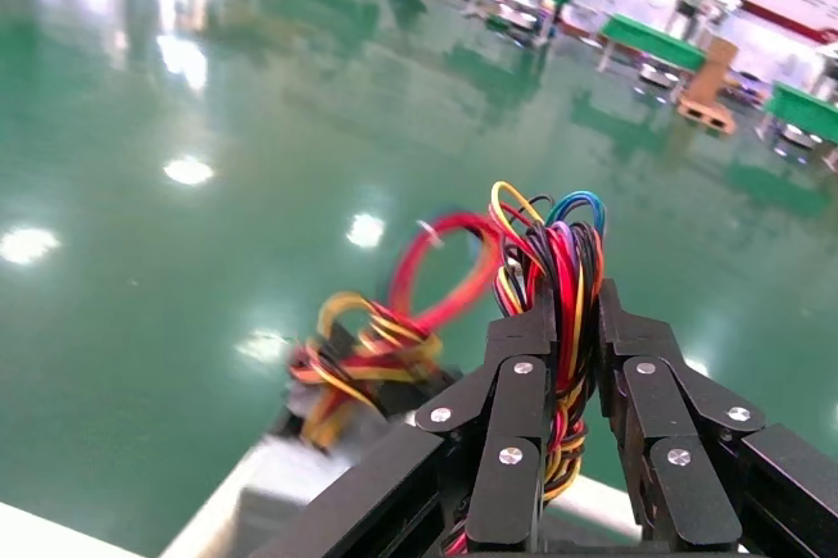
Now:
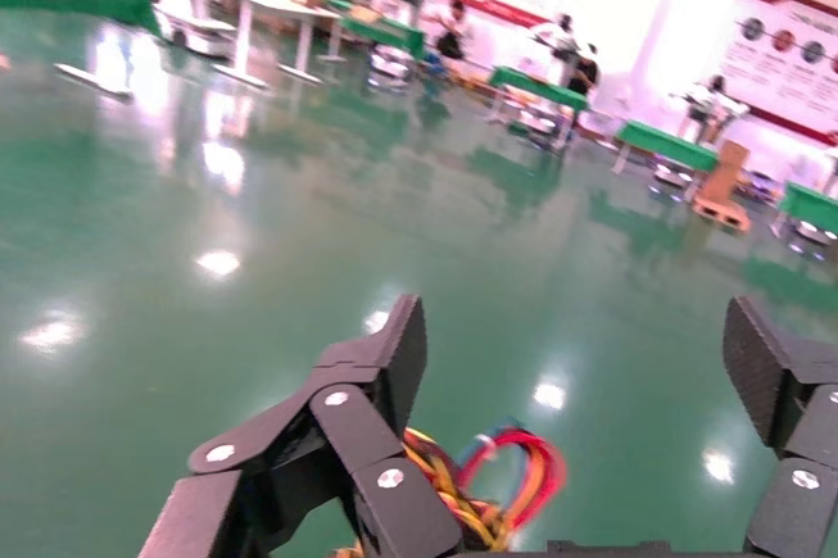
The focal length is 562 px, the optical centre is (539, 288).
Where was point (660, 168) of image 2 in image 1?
[645, 67]
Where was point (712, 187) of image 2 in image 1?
[698, 88]
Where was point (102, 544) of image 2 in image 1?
[103, 430]
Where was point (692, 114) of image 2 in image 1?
[680, 8]
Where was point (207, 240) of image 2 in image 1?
[174, 144]
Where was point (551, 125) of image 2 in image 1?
[532, 19]
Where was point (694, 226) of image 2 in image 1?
[679, 128]
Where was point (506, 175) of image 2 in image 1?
[485, 74]
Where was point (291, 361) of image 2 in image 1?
[272, 261]
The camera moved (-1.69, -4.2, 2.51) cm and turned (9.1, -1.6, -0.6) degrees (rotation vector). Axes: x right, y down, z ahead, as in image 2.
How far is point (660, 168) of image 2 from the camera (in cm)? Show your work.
Same point in image 1: (645, 67)
Lens distortion: small
Corrected for the turn = (645, 67) rotated by (-9.1, 1.6, 0.6) degrees = (658, 165)
Shift in y = 165 - 168 = -3 px, too small to triangulate
Depth by eye ≈ 641.9 cm
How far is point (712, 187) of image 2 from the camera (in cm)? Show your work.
Same point in image 1: (698, 88)
Lens distortion: small
Corrected for the turn = (698, 88) rotated by (-9.1, 1.6, 0.6) degrees = (710, 184)
Shift in y = 184 - 187 = -3 px, too small to triangulate
Depth by eye ≈ 618.5 cm
